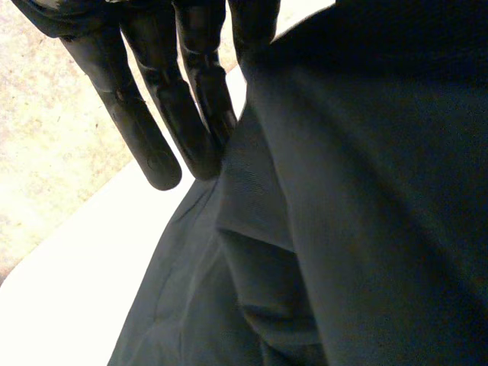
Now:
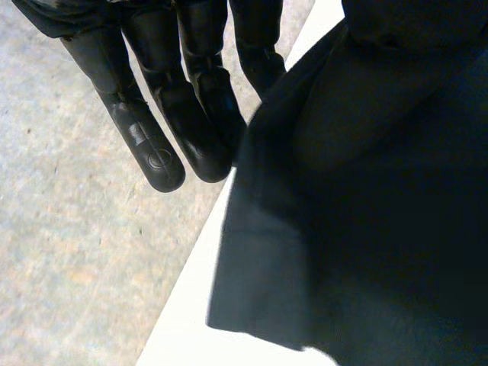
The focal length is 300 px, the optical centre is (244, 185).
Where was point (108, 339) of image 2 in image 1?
[36, 203]
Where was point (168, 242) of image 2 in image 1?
[117, 144]
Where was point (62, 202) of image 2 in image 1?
[38, 72]
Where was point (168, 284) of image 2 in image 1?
[104, 178]
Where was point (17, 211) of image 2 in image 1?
out of view
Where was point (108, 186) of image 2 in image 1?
[83, 76]
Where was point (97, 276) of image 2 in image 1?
[46, 147]
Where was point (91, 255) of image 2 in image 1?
[47, 127]
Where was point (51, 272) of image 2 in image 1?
[5, 127]
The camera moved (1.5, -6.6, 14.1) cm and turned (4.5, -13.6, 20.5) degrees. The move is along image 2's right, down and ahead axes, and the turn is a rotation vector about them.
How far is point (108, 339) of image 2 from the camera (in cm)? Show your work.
Same point in image 1: (36, 203)
Lens distortion: small
Without the rotation = (36, 203) rotated by (-4.5, 13.6, -20.5) degrees = (145, 276)
Shift in y = 276 − 339 = -63 px
Pixels from centre = 276 − 185 = 91 px
Depth = (focal length × move down − pixels from centre × move ahead) ÷ shift = (300 × (-6.6) − 91 × 14.1) ÷ (-63) = (-1980 − 1283.1) ÷ (-63) = -3263.1 ÷ (-63) = 51.8 cm
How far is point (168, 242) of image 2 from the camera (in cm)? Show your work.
Same point in image 1: (117, 144)
Lens distortion: small
Without the rotation = (117, 144) rotated by (-4.5, 13.6, -20.5) degrees = (192, 201)
Shift in y = 201 − 242 = -41 px
Pixels from centre = 201 − 185 = 16 px
Depth = (focal length × move down − pixels from centre × move ahead) ÷ shift = (300 × (-6.6) − 16 × 14.1) ÷ (-41) = (-1980 − 225.6) ÷ (-41) = -2205.6 ÷ (-41) = 53.8 cm
